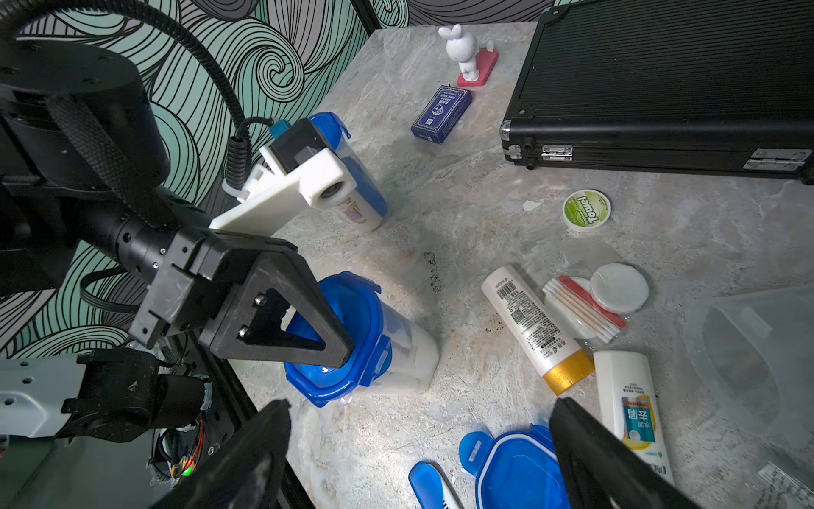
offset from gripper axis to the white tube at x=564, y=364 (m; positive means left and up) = [-0.13, -0.11]
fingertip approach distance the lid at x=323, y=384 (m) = 0.08
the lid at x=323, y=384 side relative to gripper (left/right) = left
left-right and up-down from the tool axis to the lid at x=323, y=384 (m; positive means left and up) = [0.06, -0.08]
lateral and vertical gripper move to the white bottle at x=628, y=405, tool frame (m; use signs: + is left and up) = [-0.17, -0.12]
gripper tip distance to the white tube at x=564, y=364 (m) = 0.21
